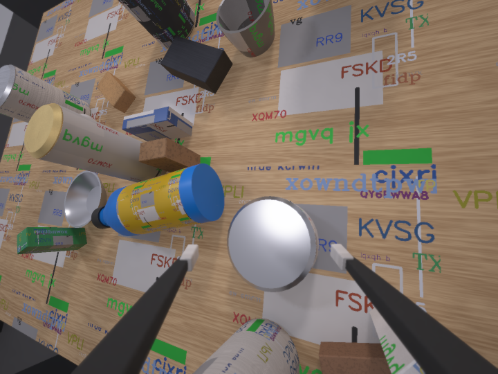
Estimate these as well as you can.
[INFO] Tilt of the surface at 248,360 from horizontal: 90°
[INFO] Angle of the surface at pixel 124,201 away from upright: 84°
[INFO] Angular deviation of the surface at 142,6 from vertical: 0°
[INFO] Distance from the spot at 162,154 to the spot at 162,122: 5.6cm
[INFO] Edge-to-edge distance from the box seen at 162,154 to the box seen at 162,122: 3.0cm
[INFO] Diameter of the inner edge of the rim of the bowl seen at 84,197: 8.2cm
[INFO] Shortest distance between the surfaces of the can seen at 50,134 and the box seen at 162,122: 1.4cm
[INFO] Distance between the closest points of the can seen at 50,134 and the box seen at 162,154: 1.3cm
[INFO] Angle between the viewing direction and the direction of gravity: 25°
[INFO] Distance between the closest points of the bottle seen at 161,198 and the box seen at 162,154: 0.8cm
